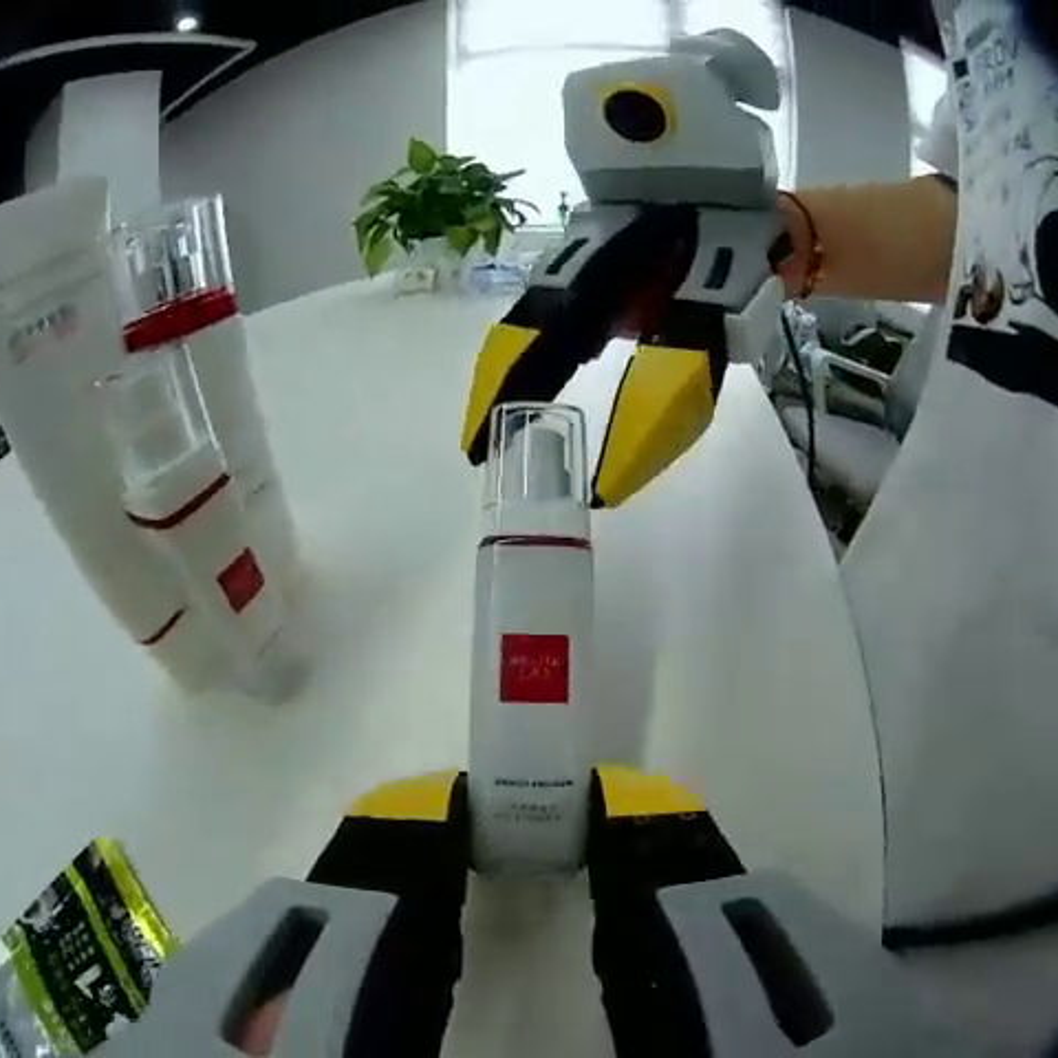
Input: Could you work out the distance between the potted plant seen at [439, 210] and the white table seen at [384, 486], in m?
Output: approximately 0.880 metres
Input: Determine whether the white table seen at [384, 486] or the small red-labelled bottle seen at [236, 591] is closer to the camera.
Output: the small red-labelled bottle
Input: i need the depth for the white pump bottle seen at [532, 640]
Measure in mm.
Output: approximately 106 millimetres
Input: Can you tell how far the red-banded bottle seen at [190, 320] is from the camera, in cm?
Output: approximately 10.7 centimetres
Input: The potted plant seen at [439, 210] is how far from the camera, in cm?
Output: approximately 78.2 centimetres
